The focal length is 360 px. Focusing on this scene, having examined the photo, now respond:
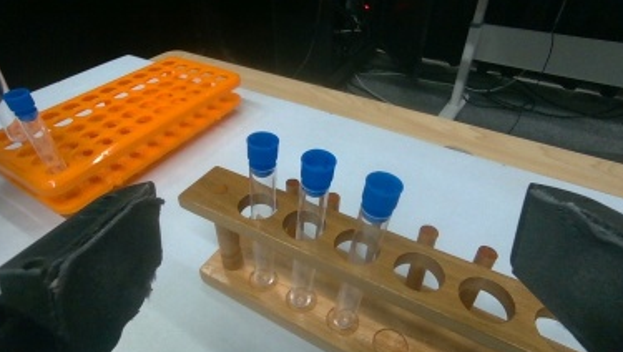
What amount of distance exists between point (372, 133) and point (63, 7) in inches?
46.26

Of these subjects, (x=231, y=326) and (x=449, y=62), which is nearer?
(x=231, y=326)

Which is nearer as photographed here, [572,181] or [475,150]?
[572,181]

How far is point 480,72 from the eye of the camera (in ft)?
6.57

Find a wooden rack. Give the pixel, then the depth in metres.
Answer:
[411,296], 0.158 metres

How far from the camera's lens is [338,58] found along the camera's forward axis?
180.3 centimetres

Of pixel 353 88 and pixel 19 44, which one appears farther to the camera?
pixel 353 88

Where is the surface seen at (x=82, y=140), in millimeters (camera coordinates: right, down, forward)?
(-210, -33, 320)

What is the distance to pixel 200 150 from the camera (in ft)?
1.28

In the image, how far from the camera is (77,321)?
56 millimetres

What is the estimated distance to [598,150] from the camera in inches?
58.39

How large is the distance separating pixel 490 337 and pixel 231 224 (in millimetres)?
131

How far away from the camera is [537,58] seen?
1.46 m

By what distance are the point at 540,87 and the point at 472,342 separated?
2.08m

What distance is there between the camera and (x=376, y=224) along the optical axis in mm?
162

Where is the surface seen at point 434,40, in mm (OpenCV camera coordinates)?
(690, -763, 2052)

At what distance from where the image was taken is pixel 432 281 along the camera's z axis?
26.3 cm

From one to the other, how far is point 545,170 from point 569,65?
133.1 centimetres
